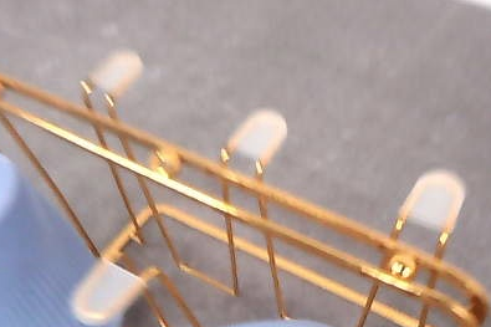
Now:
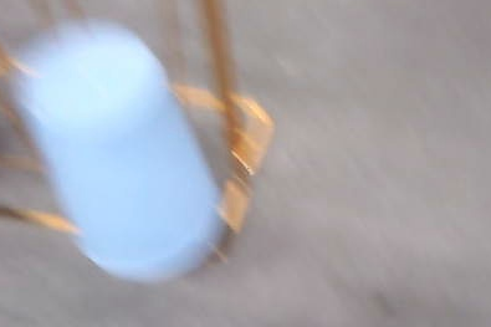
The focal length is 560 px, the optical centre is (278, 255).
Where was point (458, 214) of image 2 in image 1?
out of view
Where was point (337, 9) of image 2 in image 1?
out of view
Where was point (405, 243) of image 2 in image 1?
out of view
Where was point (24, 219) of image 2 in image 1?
out of view
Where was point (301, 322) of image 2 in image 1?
out of view
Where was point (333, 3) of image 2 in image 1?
out of view
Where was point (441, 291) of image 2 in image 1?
out of view
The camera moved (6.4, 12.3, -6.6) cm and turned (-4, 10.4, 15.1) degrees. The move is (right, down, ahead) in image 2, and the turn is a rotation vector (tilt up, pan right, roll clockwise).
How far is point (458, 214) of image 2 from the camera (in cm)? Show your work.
In image 1: out of view, so can't triangulate
Depth by eye ≈ 36.2 cm
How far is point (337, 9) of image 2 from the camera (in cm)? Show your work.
In image 1: out of view, so can't triangulate
Depth by eye ≈ 45.1 cm
